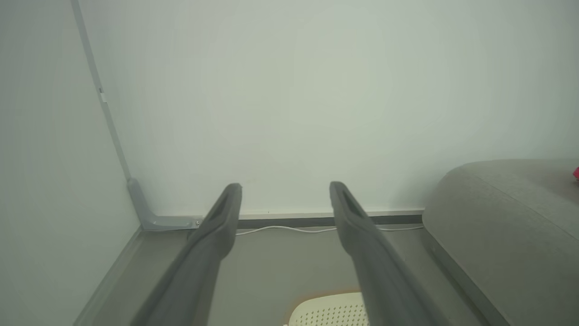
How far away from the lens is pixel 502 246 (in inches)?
18.03

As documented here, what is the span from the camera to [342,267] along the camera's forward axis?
0.70 metres

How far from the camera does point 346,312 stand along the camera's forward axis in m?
0.49

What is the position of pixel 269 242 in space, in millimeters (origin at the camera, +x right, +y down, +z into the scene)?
(-77, 247, 786)

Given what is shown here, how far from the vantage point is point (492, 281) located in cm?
47.4

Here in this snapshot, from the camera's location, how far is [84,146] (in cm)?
49.8

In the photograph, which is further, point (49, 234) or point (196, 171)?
point (196, 171)

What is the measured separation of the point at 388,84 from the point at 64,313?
965 millimetres

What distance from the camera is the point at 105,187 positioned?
0.57 metres

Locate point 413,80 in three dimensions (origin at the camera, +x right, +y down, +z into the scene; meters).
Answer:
(0.349, -0.266, 0.623)

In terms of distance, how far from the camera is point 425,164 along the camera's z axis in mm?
772

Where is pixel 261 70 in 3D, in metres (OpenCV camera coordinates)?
(-0.081, -0.272, 0.583)

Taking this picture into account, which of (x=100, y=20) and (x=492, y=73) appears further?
(x=492, y=73)

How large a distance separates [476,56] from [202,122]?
80.4 centimetres

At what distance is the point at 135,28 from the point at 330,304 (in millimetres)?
783

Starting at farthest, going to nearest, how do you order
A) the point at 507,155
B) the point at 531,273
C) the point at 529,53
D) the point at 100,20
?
the point at 507,155
the point at 529,53
the point at 100,20
the point at 531,273

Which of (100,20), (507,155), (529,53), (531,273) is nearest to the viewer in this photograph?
(531,273)

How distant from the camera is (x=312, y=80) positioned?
0.60 metres

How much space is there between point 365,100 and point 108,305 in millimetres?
916

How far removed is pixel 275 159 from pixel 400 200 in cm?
51.4

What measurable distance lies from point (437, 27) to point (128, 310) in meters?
1.10

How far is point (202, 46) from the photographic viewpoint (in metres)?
0.54

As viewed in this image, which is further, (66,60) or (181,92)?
(181,92)
